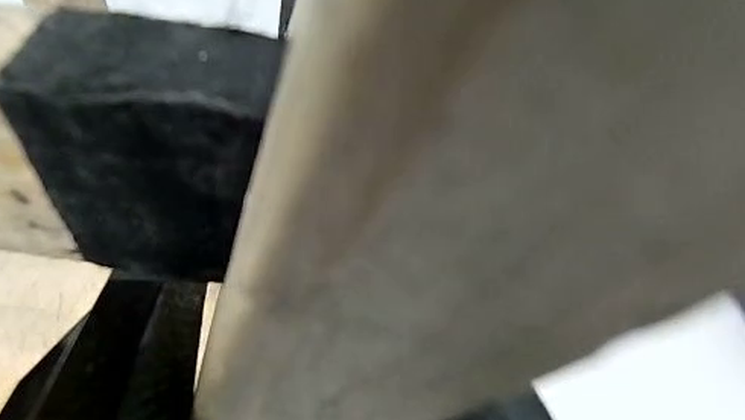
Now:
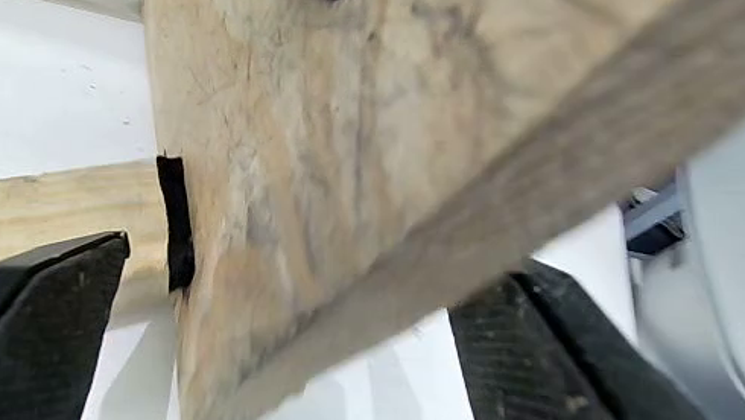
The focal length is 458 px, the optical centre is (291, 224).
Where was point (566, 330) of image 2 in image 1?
on the gripper
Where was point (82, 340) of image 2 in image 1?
on the gripper
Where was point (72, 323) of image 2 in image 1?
on the gripper
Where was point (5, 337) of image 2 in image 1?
on the gripper
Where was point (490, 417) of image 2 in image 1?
on the gripper
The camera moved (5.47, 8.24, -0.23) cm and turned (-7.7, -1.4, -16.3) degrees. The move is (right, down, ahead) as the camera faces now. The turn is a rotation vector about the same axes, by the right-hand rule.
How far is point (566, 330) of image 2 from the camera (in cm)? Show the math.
In image 1: it moves with the camera, so can't triangulate
Depth by eye: about 6.0 cm
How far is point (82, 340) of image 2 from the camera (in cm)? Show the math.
In image 1: it moves with the camera, so can't triangulate
Depth by eye: about 8.2 cm
